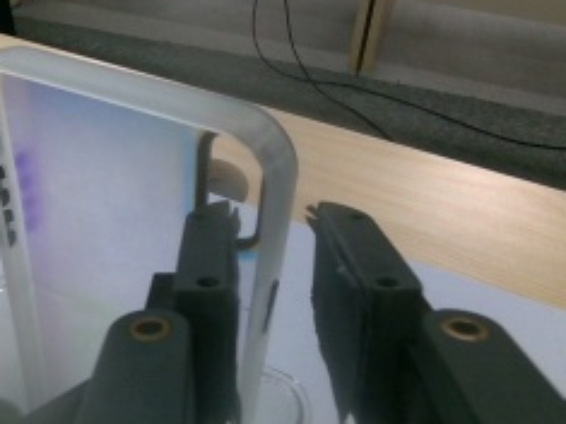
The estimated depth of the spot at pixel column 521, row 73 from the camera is 157 cm.
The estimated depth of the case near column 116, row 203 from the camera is 10 cm.
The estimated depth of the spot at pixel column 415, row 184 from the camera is 32 cm.
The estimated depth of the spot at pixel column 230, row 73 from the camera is 153 cm.
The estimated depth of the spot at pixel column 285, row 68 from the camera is 155 cm.
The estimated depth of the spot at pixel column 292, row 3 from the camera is 165 cm.
